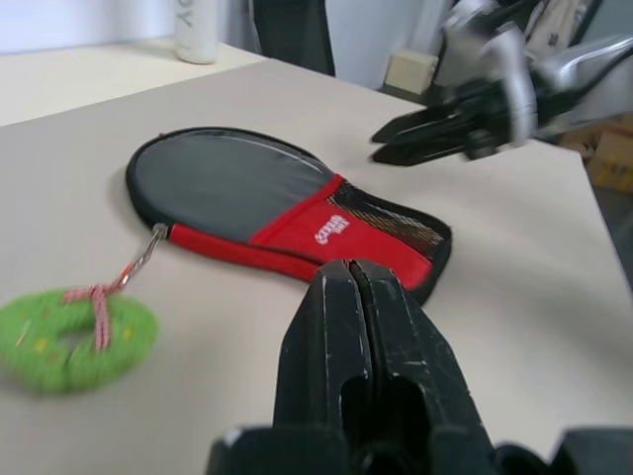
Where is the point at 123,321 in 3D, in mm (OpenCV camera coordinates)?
(-101, 42, 204)

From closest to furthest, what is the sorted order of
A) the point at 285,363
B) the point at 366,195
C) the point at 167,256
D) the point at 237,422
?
the point at 285,363, the point at 237,422, the point at 167,256, the point at 366,195

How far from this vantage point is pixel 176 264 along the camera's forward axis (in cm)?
26.0

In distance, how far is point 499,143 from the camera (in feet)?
0.996

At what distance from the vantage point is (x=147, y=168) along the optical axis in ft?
1.091

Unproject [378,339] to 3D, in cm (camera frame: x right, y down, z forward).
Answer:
(1.0, 1.6, 6.5)

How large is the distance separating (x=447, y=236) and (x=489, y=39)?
0.152m

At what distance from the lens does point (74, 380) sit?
0.594ft

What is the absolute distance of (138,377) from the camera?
0.629ft

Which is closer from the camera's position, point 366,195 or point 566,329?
point 566,329

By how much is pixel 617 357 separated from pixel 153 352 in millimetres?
299

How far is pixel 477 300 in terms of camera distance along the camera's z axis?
0.287 m

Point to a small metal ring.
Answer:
[149,247]

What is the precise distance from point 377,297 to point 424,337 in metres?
0.011

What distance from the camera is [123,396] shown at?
7.20 inches

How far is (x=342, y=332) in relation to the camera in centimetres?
6.5

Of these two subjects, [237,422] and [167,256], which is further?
[167,256]

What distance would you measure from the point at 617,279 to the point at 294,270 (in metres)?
0.294
